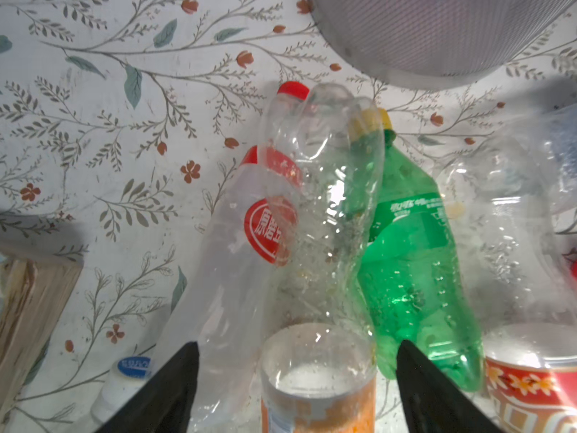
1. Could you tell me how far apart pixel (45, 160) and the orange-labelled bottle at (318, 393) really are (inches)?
about 10.3 in
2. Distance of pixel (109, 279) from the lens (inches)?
about 7.4 in
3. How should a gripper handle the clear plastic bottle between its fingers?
Grip it gently but securely, as thin plastic can dent or slip if squeezed too hard.
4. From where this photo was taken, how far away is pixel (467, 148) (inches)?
about 7.8 in
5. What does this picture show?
Several plastic bottles, some clear and one green, lie on a white surface with a leaf and flower pattern, with dark gripper fingers at the bottom edge.
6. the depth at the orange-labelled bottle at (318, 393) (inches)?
about 4.1 in
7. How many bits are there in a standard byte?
Eight bits
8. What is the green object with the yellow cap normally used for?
It is normally used for holding a drink.
